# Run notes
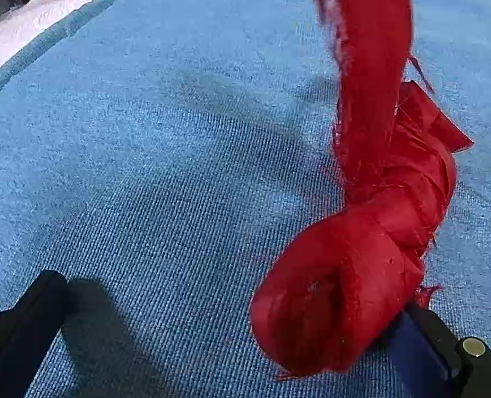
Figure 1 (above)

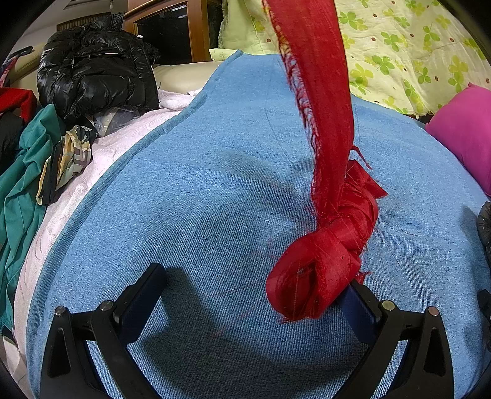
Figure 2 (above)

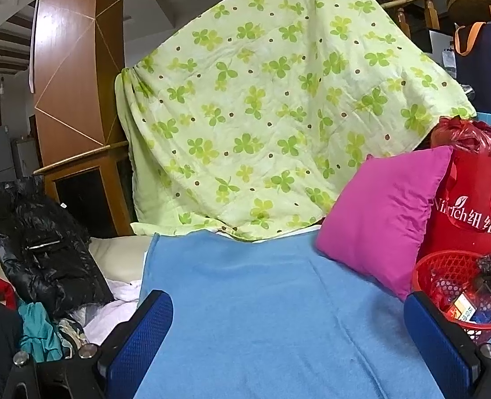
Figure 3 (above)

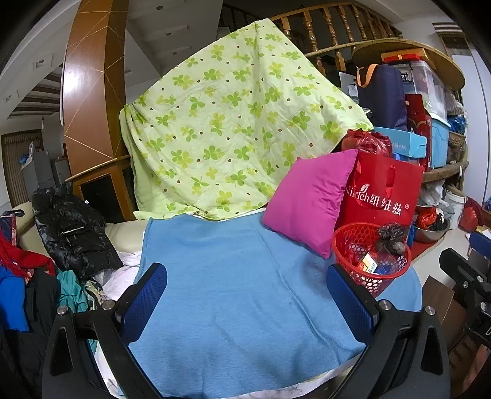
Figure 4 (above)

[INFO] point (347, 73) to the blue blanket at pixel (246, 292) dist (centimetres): 182.5
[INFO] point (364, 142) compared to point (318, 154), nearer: point (364, 142)
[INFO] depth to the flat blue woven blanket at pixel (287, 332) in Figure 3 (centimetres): 53.6
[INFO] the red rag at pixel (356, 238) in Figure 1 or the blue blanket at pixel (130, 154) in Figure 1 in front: red rag
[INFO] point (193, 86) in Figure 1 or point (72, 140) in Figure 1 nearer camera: point (72, 140) in Figure 1
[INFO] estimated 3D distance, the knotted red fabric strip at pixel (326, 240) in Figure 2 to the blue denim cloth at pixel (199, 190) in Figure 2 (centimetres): 11.4
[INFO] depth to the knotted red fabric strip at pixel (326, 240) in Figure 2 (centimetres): 8.3
